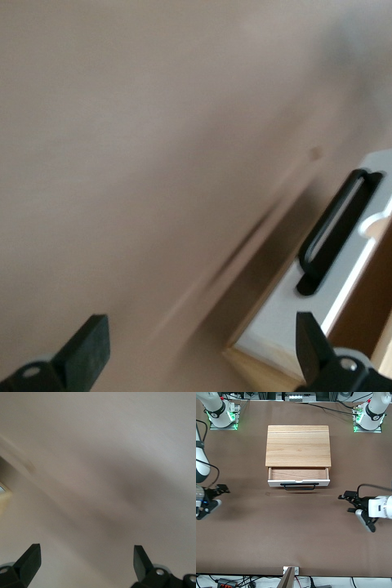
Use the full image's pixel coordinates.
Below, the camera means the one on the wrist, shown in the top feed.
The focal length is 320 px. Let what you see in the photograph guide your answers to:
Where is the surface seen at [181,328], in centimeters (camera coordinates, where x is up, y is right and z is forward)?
(-17.0, -1.8, 40.5)

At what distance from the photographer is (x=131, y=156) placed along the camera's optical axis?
39.3 cm

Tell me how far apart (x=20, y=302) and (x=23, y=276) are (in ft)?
0.080

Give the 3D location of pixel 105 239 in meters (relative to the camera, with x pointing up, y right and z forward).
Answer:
(-0.050, -0.102, 0.367)

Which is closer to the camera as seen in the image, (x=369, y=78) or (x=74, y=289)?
(x=74, y=289)

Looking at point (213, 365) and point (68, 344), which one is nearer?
point (68, 344)

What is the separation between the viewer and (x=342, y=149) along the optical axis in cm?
62.0

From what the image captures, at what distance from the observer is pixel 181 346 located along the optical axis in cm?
40.3

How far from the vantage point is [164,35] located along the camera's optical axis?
16.98 inches

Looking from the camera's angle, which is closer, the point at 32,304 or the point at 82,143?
the point at 32,304

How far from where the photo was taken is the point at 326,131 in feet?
1.961

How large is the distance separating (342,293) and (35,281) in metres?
0.300

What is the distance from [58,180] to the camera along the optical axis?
34.9 cm

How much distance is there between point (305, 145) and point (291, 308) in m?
0.339

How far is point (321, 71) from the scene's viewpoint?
0.606 m

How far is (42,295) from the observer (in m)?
0.330

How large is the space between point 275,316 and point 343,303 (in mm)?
70
